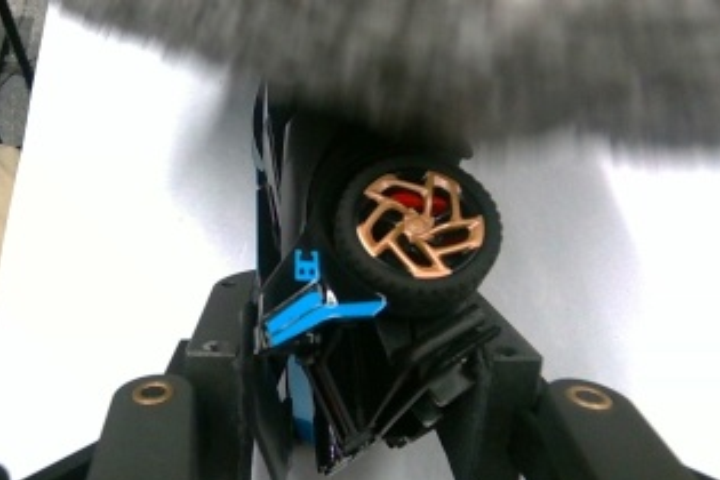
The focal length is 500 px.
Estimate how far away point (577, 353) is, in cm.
12.2
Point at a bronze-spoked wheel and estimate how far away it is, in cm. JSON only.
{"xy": [417, 218], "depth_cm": 7.0}
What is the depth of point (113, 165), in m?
0.157
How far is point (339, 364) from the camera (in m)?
0.076
